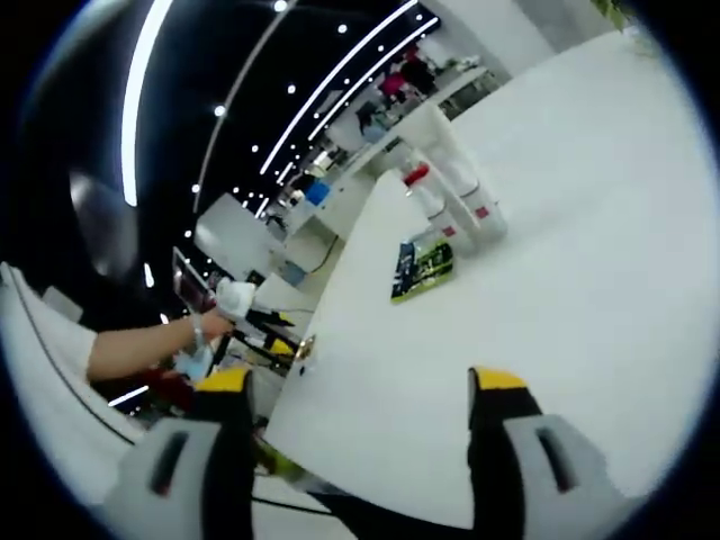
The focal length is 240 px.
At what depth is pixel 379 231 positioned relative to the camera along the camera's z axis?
637mm

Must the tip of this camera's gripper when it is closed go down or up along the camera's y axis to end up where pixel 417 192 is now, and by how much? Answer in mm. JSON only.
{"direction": "up", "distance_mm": 144}

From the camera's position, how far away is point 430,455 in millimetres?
155

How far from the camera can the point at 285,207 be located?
15.367 feet

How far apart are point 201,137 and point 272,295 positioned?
8.353ft

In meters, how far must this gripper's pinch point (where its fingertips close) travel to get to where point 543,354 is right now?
0.14

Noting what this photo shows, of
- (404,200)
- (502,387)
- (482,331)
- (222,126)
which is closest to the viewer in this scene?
(502,387)

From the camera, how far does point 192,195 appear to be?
3.17 metres

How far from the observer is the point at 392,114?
363.9 cm

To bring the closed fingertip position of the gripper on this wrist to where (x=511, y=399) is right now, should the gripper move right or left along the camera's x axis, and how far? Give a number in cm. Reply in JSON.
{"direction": "right", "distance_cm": 4.8}

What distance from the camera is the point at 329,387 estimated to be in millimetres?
348

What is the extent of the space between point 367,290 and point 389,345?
0.567 ft

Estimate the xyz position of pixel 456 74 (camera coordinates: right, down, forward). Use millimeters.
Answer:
(1276, -2605, 2196)

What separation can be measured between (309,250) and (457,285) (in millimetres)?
3578

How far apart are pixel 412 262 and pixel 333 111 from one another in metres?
5.60

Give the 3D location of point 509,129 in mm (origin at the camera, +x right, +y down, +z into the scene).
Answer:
(343, -321, 401)

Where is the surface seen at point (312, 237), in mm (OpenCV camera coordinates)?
(-797, -471, 3718)

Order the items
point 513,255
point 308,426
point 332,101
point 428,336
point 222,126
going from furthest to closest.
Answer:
point 332,101 > point 222,126 > point 308,426 > point 428,336 > point 513,255

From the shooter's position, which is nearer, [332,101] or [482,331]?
[482,331]

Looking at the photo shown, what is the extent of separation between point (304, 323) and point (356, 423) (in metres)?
1.92

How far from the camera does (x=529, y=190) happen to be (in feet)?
0.86

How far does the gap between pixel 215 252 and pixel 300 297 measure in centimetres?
276.7

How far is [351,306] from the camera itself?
1.572 ft

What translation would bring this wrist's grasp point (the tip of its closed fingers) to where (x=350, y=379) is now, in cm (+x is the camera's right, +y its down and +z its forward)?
(-2.8, 11.3, 19.6)

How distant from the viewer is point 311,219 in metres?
3.69

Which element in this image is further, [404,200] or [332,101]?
[332,101]

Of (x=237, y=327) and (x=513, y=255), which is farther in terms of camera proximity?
(x=237, y=327)
